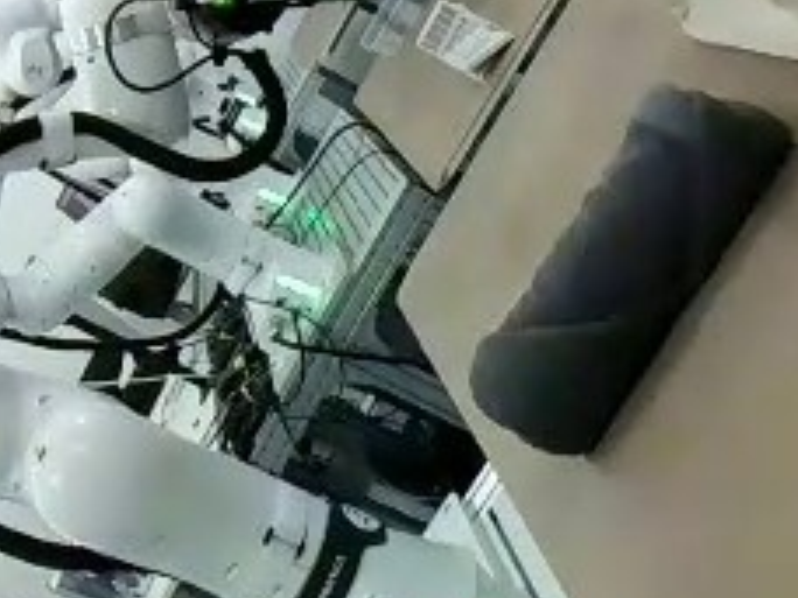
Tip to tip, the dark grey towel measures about 209 mm.
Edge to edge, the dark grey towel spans 75 mm.
